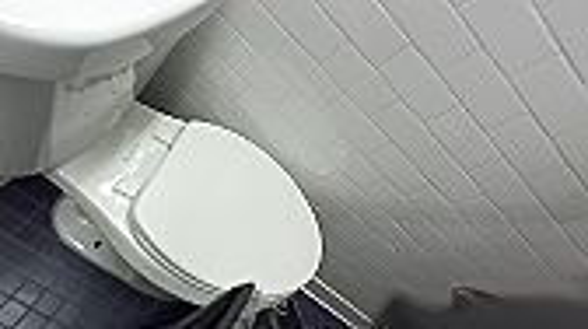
Q1. With sorted(objs, key=lambda o: o.x), would the white toilet appear before or after a detection at the image's centre column?
A) before
B) after
A1. A) before

Q2. Using clock directions with 12 straight ahead, is the white toilet nearer 3 o'clock or 9 o'clock for someone behind the camera facing the same way?
A) 9 o'clock
B) 3 o'clock
A2. A) 9 o'clock

